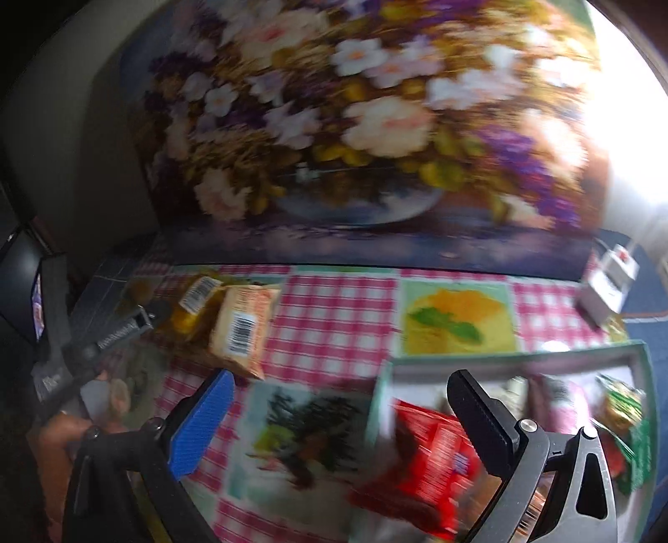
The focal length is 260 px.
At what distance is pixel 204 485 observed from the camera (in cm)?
16.4

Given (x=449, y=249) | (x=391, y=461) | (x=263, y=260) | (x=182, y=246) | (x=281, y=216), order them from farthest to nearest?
1. (x=182, y=246)
2. (x=263, y=260)
3. (x=281, y=216)
4. (x=449, y=249)
5. (x=391, y=461)

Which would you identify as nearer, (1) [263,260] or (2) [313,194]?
(2) [313,194]

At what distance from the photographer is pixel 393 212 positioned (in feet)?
0.77

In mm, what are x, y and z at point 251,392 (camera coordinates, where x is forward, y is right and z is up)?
(218, -81, -92)

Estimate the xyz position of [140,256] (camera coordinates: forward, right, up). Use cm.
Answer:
(44.1, -43.7, 8.3)

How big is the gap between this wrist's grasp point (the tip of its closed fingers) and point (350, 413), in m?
0.09

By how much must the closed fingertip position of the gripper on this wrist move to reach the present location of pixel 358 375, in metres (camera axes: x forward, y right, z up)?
(0.081, 0.017, -0.033)

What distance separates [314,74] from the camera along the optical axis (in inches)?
6.52

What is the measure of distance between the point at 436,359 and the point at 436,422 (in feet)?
0.17

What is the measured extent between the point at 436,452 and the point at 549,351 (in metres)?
0.13

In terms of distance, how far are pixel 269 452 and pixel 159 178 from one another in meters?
0.37

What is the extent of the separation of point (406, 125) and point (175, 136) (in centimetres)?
27.3

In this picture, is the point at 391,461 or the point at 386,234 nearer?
the point at 391,461

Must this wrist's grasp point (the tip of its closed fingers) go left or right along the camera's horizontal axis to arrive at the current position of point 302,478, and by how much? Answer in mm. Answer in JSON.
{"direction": "left", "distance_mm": 30}

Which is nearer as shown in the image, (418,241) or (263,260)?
(418,241)

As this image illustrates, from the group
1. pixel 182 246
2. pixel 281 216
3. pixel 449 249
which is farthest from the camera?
pixel 182 246

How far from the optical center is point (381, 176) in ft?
0.71

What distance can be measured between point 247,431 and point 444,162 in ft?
0.97

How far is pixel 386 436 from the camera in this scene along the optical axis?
0.17 metres

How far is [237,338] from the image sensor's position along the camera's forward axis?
0.702ft

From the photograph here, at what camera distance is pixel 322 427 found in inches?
7.42

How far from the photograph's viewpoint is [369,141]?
19.8 cm

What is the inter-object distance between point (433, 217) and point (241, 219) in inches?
8.59

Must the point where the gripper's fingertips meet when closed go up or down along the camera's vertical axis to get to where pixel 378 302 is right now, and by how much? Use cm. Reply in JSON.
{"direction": "up", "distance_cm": 2.8}

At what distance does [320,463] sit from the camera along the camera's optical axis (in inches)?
6.69

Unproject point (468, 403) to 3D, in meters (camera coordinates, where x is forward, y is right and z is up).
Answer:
(0.082, 0.050, -0.042)
